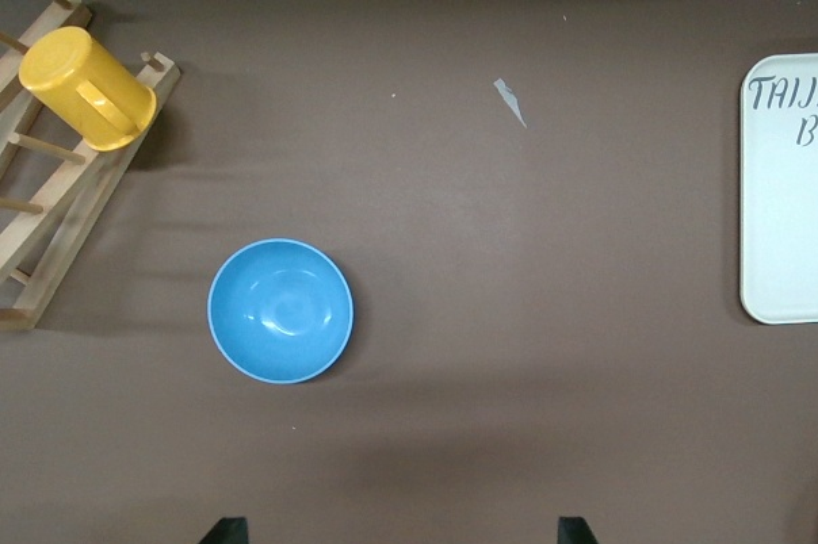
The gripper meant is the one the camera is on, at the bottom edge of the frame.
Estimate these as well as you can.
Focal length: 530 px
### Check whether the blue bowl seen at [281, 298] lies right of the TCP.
No

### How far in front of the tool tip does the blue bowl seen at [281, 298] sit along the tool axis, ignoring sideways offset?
361 mm

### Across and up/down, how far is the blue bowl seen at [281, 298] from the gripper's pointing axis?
145 mm left, then 63 mm up

